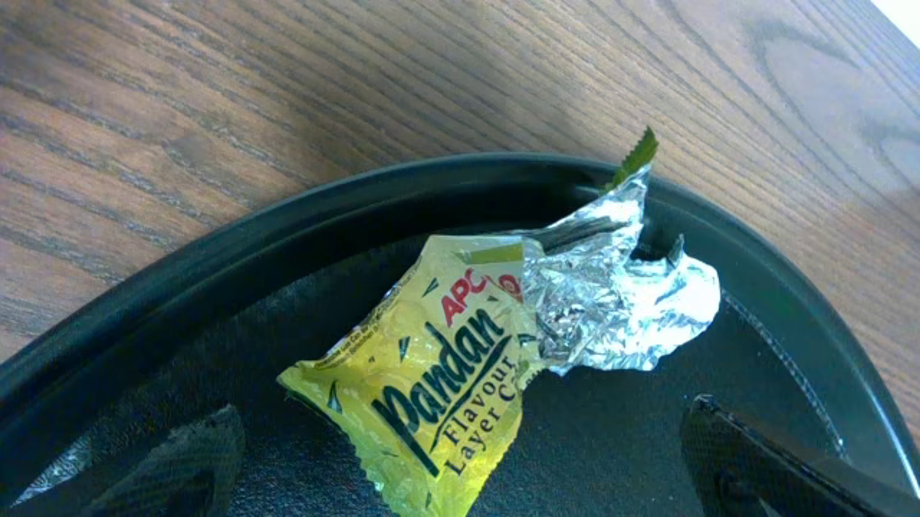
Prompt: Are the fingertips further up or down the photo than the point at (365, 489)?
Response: Up.

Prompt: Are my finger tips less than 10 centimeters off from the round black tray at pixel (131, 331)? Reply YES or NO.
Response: YES.

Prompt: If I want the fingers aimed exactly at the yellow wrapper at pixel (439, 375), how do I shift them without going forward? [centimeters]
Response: Left: 0.4 centimeters, up: 0.6 centimeters.

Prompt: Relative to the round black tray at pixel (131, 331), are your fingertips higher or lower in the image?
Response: Lower.

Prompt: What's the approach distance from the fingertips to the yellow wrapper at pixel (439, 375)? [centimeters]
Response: 0.9 centimeters.

